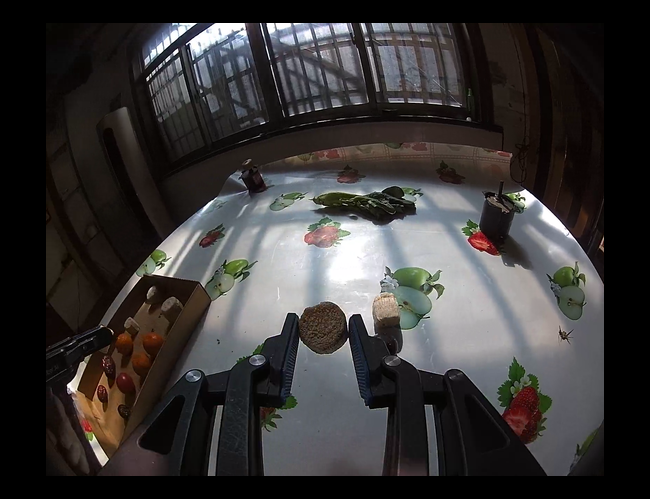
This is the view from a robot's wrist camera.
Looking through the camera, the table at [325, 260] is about 29.7 centimetres away.
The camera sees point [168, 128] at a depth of 131.5 centimetres.
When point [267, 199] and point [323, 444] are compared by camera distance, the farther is point [267, 199].
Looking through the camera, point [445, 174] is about 44.0 centimetres away.
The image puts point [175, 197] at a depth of 157.9 centimetres.
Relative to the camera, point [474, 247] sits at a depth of 25.6 centimetres.
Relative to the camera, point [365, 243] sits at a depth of 30.8 centimetres.
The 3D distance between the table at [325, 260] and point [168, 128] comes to 216.5 centimetres.
